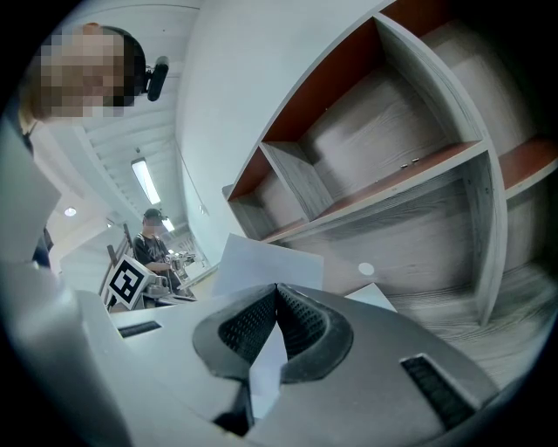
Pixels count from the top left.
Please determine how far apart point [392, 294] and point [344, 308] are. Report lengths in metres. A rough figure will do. My estimate is 0.42 metres.
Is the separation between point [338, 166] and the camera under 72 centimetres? Yes.
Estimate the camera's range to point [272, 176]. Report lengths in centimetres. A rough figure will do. I'd say 46 centimetres.
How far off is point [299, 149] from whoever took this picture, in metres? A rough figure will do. Around 0.33 metres.
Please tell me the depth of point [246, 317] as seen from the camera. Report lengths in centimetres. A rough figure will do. Around 7 centimetres.
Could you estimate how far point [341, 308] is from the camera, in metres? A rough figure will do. Close to 0.07 metres.
